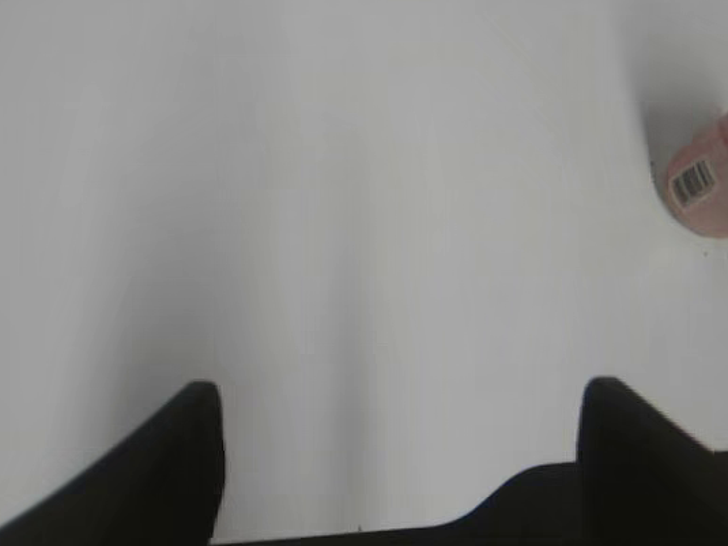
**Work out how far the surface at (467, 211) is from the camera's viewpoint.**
It's roughly 33 centimetres from the lens.

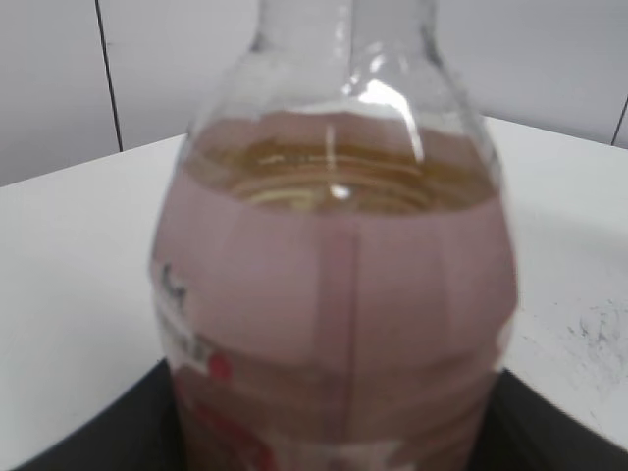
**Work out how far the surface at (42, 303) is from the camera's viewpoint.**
It's roughly 25 centimetres from the lens.

